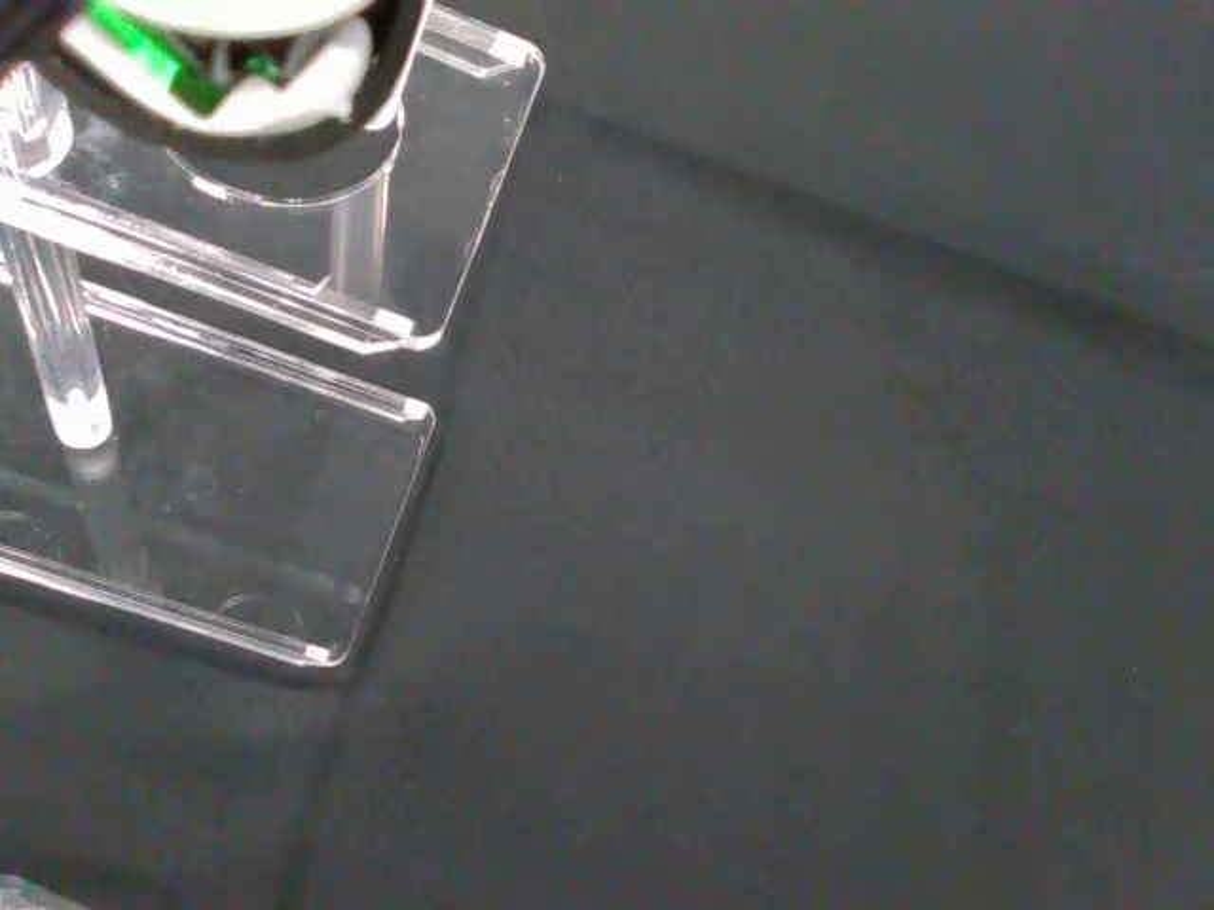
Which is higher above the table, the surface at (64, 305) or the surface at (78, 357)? surface at (64, 305)
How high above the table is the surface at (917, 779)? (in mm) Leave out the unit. 0
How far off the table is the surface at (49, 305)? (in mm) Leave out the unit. 83
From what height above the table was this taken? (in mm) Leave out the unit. 363
